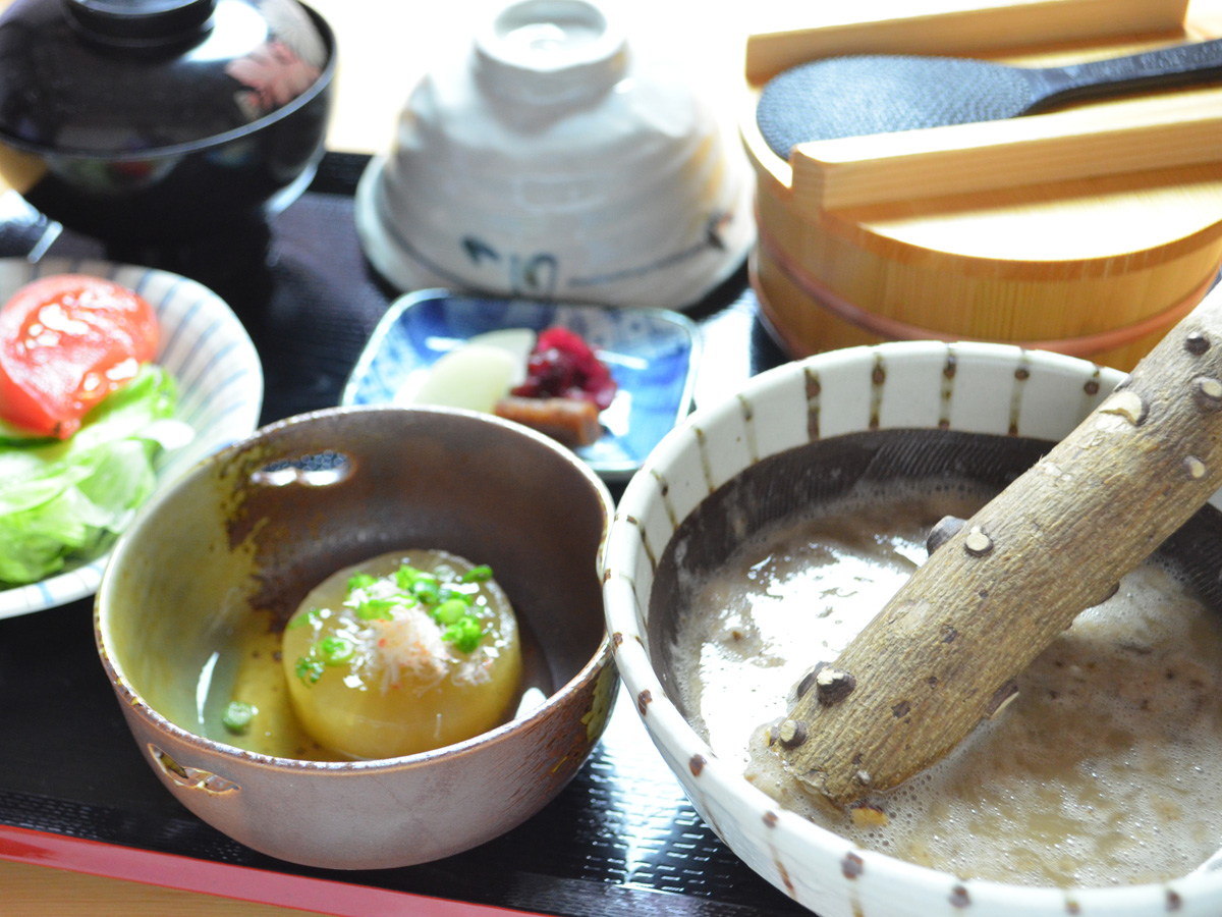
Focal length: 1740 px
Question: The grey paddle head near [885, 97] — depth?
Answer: Approximately 0.503 m.

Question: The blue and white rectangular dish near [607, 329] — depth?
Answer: Approximately 0.581 m.

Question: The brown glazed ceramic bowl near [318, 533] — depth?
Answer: Approximately 0.498 m.

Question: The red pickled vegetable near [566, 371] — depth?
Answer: Approximately 0.554 m.

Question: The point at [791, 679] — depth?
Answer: Approximately 0.399 m.

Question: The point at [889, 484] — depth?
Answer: Approximately 0.434 m.

